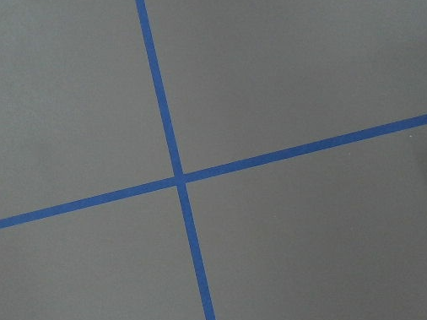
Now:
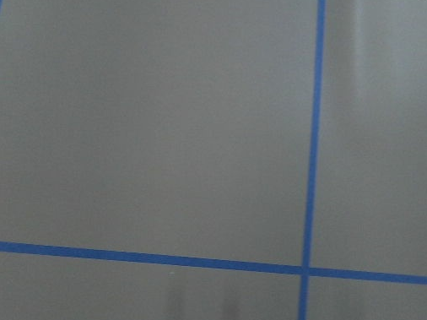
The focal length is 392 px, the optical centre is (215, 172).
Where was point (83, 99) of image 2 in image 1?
[202, 20]
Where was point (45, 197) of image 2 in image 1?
[199, 126]
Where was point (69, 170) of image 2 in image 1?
[213, 93]
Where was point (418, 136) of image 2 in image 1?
out of view
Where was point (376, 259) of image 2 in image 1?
out of view
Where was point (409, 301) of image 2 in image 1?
out of view
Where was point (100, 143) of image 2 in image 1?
[233, 57]
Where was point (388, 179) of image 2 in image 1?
out of view
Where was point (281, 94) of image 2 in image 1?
out of view
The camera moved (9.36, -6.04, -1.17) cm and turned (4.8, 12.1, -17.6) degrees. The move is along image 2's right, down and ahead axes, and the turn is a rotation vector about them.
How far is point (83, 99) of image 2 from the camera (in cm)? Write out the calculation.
Same point in image 1: (202, 20)
Lens distortion: small
With the camera's turn undone = (202, 20) rotated by (-4.8, -12.1, 17.6) degrees = (162, 45)
Shift in x = 162 - 83 = 79 px
Pixels from centre = 162 - 215 = -53 px
Depth = (focal length * move right - pixels from centre * move ahead) / shift = (392 * 9.36 - (-53) * (-1.17)) / 79 = (3669.12 - 62.01) / 79 = 3607.11 / 79 = 45.7 cm
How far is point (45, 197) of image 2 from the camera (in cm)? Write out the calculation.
Same point in image 1: (199, 126)
Lens distortion: small
With the camera's turn undone = (199, 126) rotated by (-4.8, -12.1, 17.6) degrees = (126, 142)
Shift in x = 126 - 45 = 81 px
Pixels from centre = 126 - 215 = -89 px
Depth = (focal length * move right - pixels from centre * move ahead) / shift = (392 * 9.36 - (-89) * (-1.17)) / 81 = (3669.12 - 104.13) / 81 = 3564.99 / 81 = 44.0 cm
